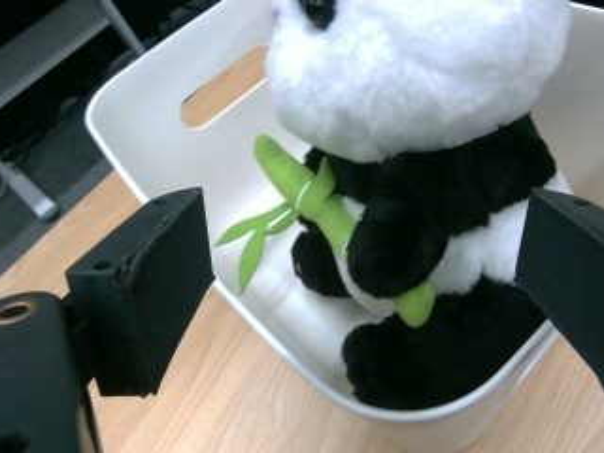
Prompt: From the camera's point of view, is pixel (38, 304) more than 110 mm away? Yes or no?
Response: no

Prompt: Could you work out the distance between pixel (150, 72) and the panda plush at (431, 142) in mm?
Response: 197

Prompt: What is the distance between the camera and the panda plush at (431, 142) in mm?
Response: 131

